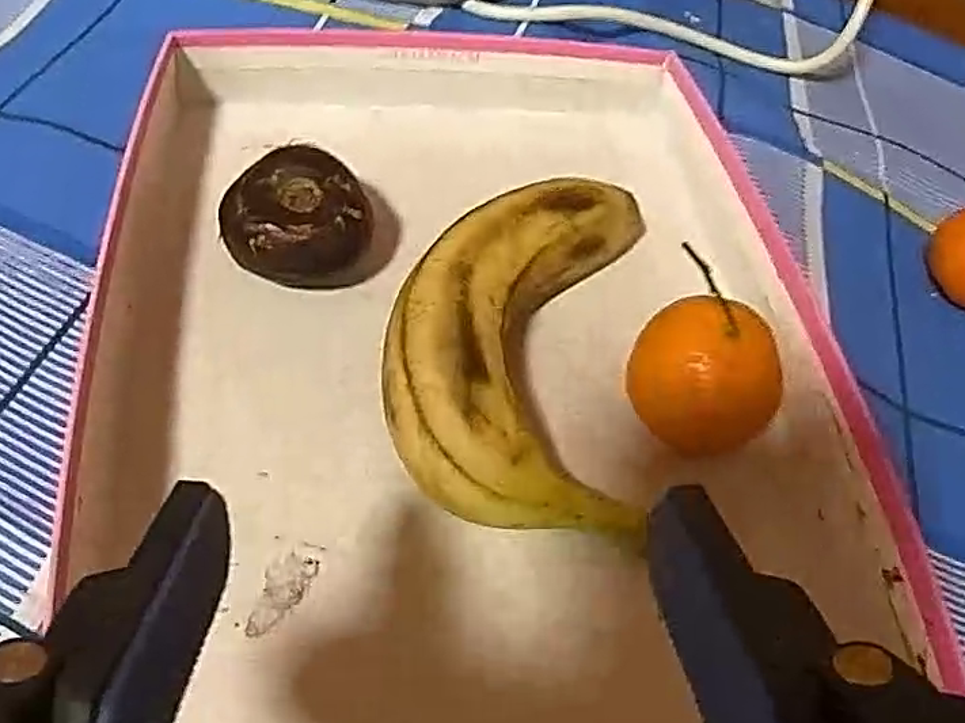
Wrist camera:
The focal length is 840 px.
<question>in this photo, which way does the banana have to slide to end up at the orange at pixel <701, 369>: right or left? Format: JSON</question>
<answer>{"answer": "right"}</answer>
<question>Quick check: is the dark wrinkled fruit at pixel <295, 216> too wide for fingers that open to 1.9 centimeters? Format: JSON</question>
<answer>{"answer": true}</answer>
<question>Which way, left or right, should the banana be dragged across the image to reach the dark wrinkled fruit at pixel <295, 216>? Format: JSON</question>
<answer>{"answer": "left"}</answer>
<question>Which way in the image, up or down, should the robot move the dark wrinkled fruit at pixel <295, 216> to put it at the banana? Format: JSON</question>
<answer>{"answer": "down"}</answer>
